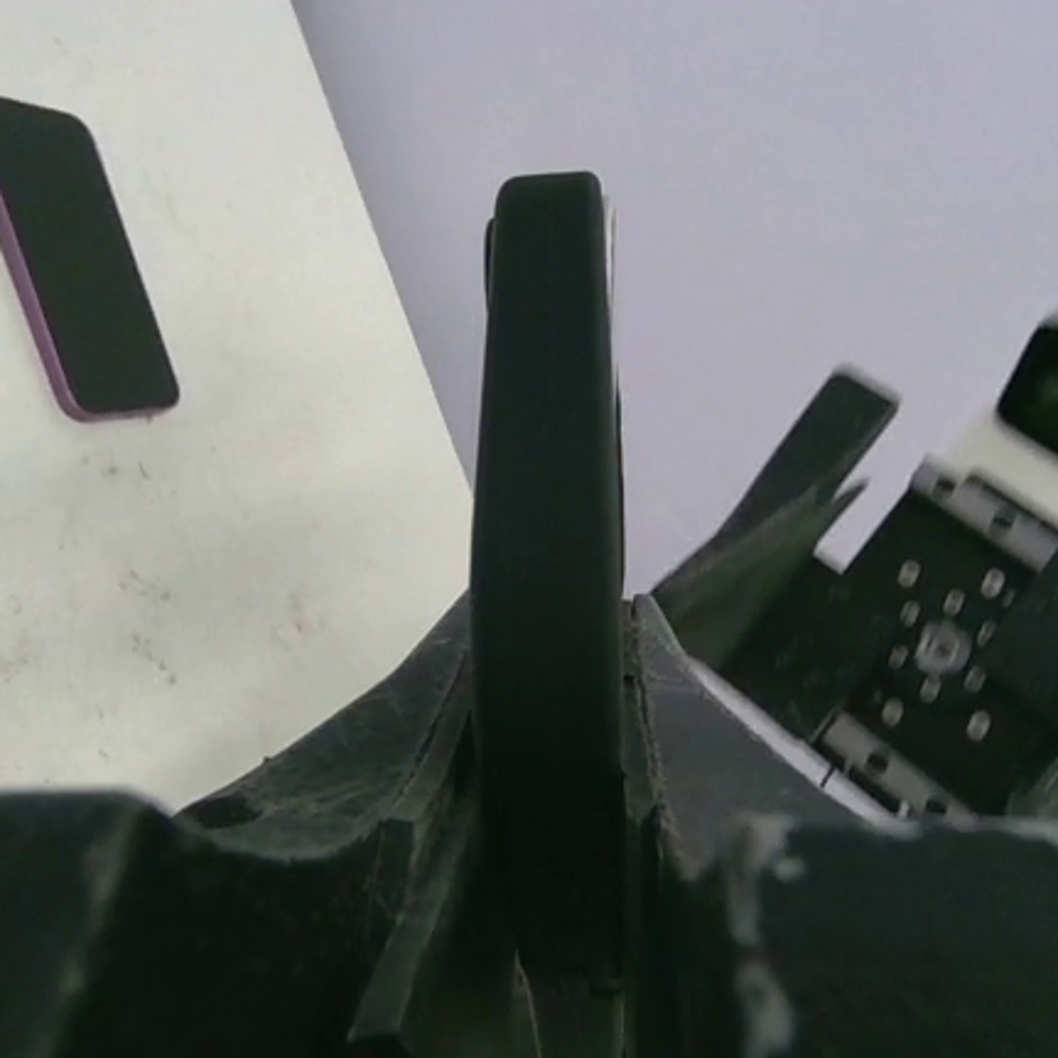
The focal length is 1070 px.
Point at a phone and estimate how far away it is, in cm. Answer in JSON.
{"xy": [33, 153], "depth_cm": 46.8}
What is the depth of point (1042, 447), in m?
0.320
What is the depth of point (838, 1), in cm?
73.7
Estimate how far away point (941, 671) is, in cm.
30.8
